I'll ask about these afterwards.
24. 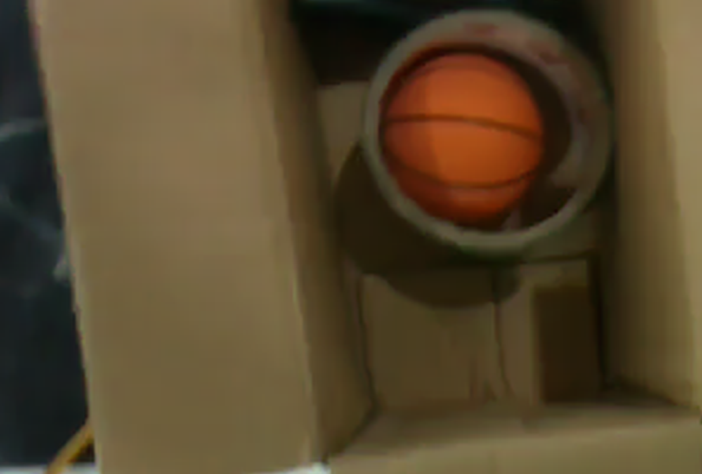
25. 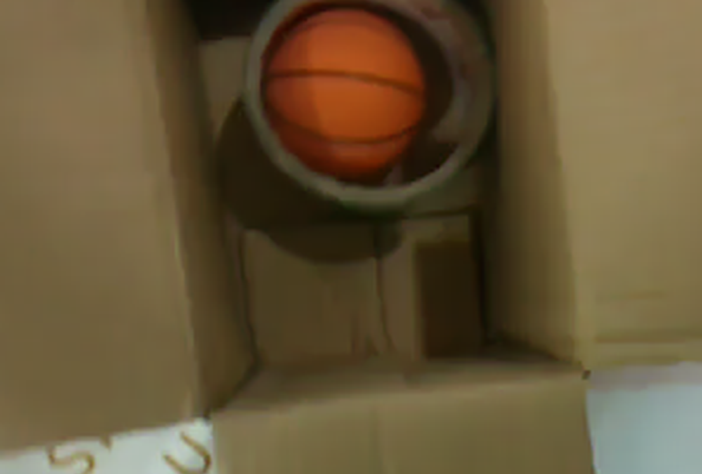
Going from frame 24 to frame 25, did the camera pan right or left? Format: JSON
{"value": "right"}
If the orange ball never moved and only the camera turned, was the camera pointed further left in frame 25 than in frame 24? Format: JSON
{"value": "no"}
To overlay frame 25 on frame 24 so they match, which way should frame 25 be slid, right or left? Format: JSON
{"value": "right"}
